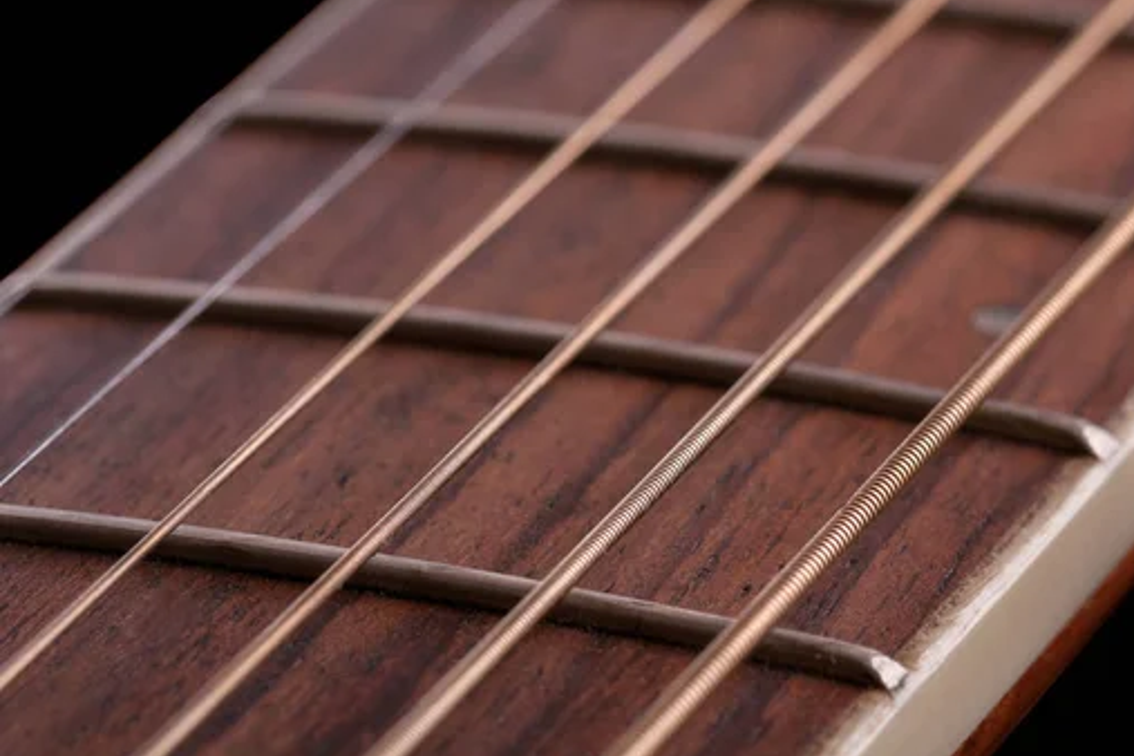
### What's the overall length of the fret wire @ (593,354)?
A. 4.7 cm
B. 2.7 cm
A

